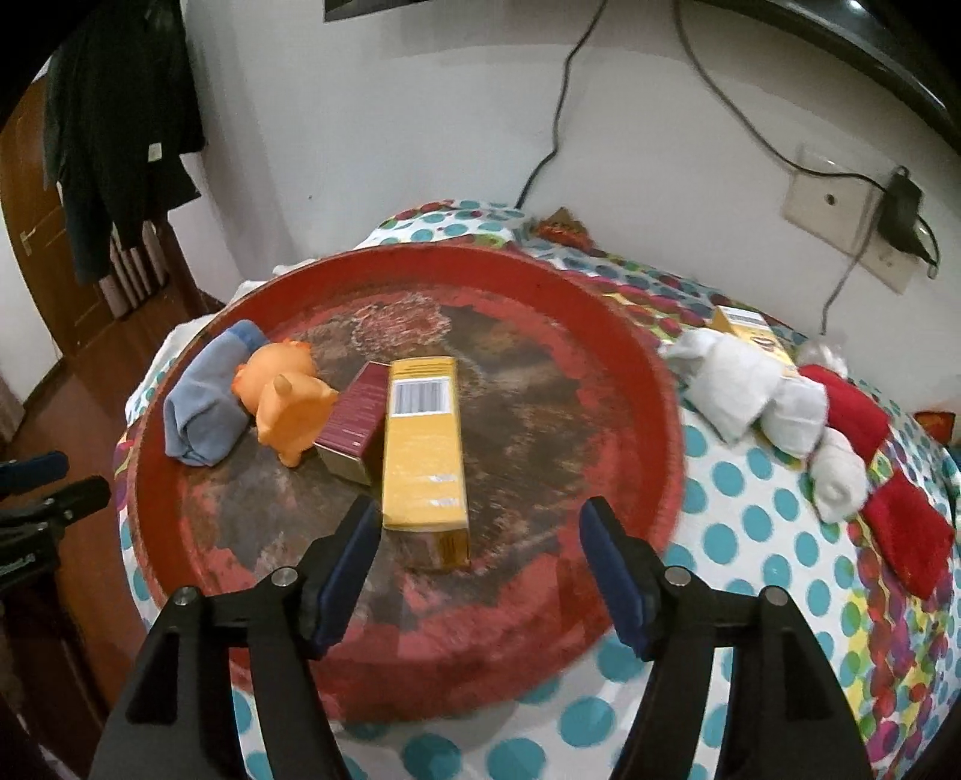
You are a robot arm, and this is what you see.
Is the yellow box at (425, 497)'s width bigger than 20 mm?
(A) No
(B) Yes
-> B
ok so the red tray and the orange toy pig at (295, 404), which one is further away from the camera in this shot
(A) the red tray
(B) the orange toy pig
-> A
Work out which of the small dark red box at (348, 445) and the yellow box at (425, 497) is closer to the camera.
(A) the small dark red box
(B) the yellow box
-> B
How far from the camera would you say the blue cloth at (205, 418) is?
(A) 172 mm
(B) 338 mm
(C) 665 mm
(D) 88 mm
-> A
